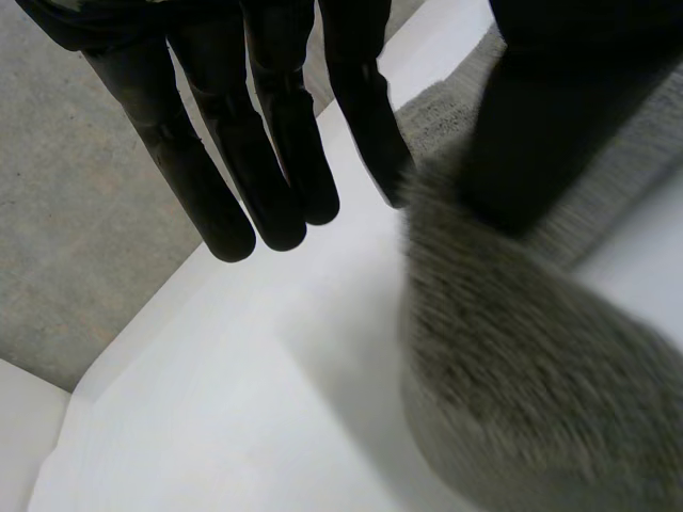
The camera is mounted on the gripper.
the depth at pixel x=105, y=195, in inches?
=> 21.4 inches.
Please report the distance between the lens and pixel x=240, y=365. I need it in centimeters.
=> 26.1 centimeters.
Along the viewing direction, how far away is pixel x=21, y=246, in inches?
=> 20.4 inches.
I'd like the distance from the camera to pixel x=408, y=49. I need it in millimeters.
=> 530 millimeters.
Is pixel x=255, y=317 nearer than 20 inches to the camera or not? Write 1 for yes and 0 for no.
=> 1
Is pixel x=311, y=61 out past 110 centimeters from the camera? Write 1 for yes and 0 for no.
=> 0
